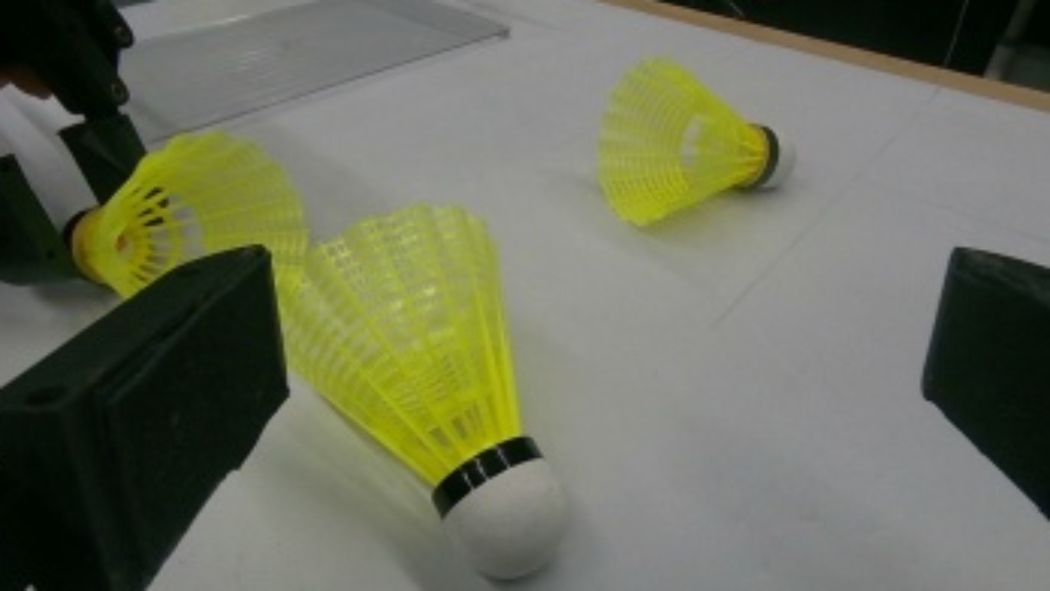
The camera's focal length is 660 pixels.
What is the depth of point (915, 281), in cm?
23.8
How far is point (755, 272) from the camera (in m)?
0.240
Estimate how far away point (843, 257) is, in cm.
24.8
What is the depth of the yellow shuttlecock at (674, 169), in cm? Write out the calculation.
True size ≈ 5.5 cm
Opposite edges: (638, 224), (719, 104)
Size in the image = √((719 − 638)² + (224 − 104)²) = 145 px
Depth = focal length × true size ÷ size in the image = 660 × 5.5 ÷ 145 = 25.0 cm
